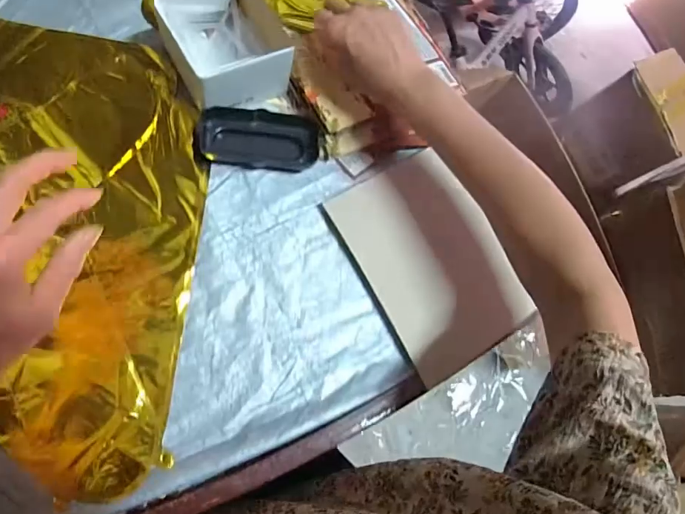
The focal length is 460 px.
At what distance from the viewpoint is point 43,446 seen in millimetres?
315

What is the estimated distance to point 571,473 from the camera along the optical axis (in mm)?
238

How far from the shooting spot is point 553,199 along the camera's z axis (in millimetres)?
334

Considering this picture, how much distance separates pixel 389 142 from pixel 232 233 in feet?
0.592

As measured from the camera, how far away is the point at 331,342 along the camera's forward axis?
40.6cm

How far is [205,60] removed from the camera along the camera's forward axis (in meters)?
0.385

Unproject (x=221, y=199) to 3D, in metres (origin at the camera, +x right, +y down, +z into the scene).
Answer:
(-0.109, -0.054, 0.409)

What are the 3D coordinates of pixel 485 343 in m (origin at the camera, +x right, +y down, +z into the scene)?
(0.142, 0.076, 0.423)

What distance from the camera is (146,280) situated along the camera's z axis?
372 mm

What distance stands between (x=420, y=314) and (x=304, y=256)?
11.9 cm

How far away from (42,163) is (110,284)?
15.3 centimetres

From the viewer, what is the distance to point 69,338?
347 millimetres

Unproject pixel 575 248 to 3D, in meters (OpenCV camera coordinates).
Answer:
(0.181, -0.012, 0.316)

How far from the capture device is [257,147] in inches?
16.72

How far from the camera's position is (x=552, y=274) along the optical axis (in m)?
0.322
